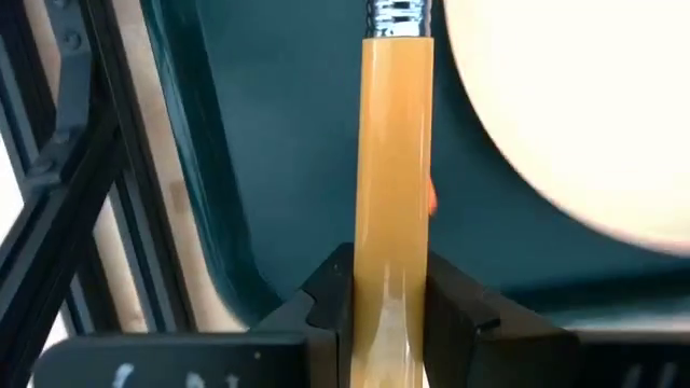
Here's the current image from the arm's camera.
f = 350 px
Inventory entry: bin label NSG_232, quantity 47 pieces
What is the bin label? NSG_232
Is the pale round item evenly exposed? No, it's overexposed.
Hey, which is nearer the camera, the point @ 394,128 or the surface at 577,186? point @ 394,128
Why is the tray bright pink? It isn't; it's dark teal.
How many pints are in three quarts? Six pints.
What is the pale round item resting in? The dark tray.
